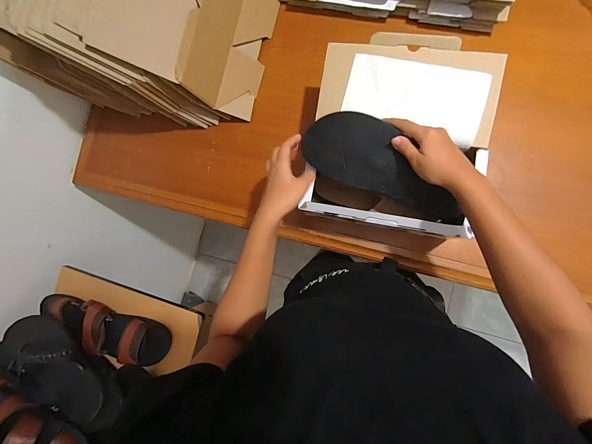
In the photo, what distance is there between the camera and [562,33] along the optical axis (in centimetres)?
52.0

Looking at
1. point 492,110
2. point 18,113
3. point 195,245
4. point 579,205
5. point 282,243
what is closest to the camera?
point 492,110

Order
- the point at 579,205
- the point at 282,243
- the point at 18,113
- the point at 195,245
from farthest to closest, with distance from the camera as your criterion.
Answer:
the point at 195,245
the point at 282,243
the point at 18,113
the point at 579,205

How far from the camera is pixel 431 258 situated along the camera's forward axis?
0.533 metres

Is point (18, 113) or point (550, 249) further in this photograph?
point (18, 113)

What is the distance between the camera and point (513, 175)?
0.527 m

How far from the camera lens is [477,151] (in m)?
0.439

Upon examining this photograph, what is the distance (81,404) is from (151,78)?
64.3 centimetres

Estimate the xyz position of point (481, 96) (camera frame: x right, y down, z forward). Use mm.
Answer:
(288, -195, 431)

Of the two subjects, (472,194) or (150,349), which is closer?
(472,194)

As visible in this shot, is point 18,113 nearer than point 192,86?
No

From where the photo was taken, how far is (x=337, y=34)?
23.45 inches

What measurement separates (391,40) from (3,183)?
2.784ft

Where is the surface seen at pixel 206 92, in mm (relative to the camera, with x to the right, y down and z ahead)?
(-176, -255, 545)

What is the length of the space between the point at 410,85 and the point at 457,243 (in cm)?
30.0

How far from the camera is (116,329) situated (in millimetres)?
643

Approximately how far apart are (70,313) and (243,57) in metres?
0.701

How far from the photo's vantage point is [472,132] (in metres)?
0.435

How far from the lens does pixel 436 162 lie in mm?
364

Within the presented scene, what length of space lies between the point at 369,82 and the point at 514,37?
1.070 ft

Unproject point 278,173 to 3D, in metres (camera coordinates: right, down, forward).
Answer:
(-0.025, -0.069, 0.399)

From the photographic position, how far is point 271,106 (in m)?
0.627

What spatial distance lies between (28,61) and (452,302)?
1.509m
